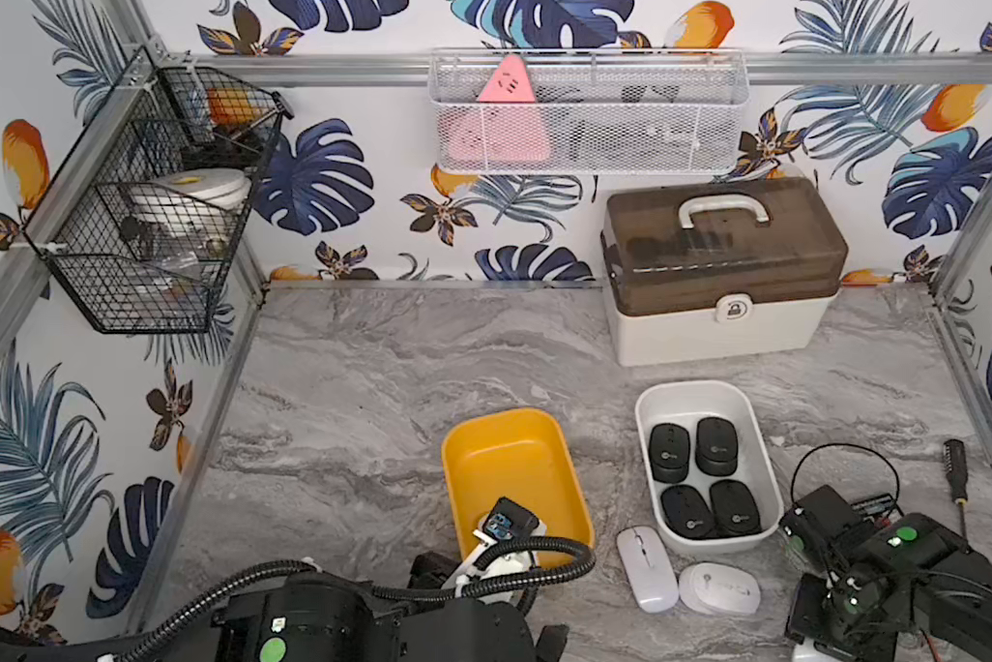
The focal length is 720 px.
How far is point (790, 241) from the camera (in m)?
1.01
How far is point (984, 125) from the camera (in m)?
1.04
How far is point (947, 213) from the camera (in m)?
1.15
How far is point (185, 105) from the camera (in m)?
0.98
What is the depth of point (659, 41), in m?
0.94
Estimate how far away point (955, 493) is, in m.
0.98
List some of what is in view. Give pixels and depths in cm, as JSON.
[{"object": "brown lid storage case", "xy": [721, 268], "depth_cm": 95.8}, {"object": "white bowl in basket", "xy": [190, 196], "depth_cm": 81.0}, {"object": "black handle screwdriver", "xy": [956, 449], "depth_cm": 100.4}, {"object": "black wire basket", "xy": [146, 218], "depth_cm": 82.0}, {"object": "pink triangle object", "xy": [500, 124], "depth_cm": 89.1}]
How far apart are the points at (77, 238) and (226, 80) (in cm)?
31.1
